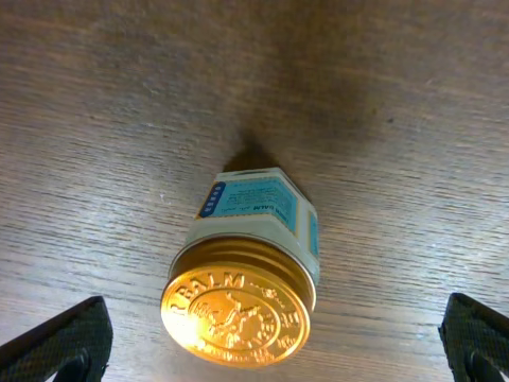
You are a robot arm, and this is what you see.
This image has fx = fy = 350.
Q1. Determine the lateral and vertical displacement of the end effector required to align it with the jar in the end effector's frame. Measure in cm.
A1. Aligning the claw with the jar in the gripper's frame takes 0.8 cm to the left and 1.5 cm up.

